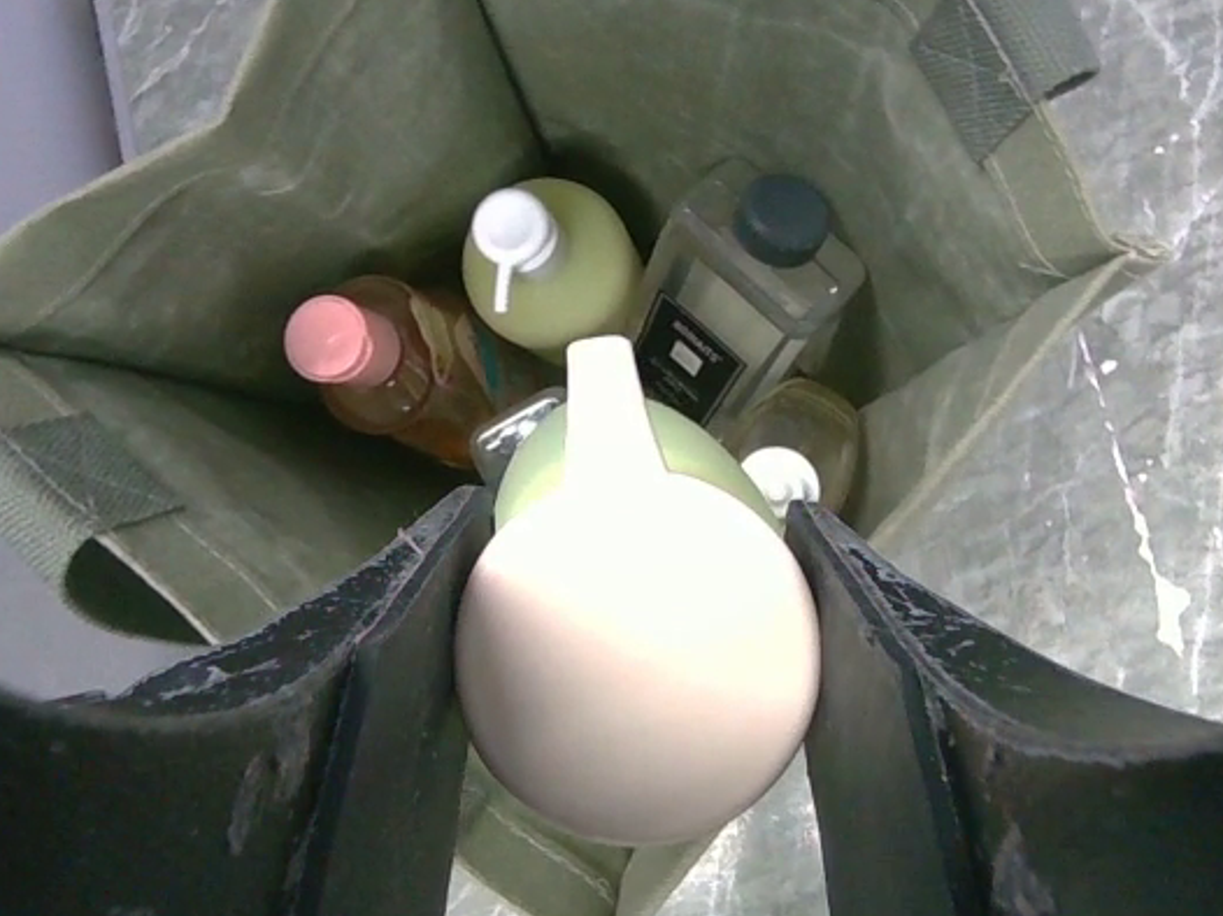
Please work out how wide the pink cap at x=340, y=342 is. I'd estimate 3.9cm.
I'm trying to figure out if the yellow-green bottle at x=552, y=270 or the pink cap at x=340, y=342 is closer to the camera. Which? That would be the pink cap.
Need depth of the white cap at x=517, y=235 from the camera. The depth is 34.9cm.
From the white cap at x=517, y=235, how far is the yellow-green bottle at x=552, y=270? ~3.2cm
